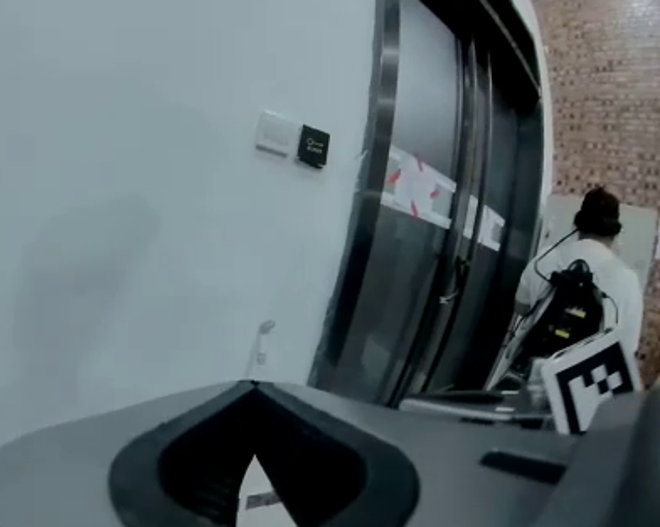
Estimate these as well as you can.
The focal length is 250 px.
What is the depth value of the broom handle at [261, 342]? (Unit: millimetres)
I'd estimate 657 millimetres.
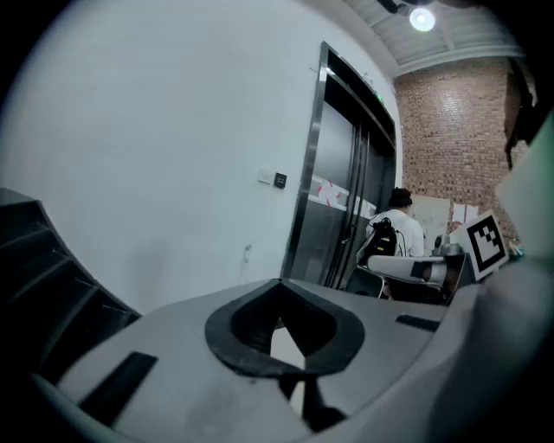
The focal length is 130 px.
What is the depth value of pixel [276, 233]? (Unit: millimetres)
I'd estimate 906 millimetres.
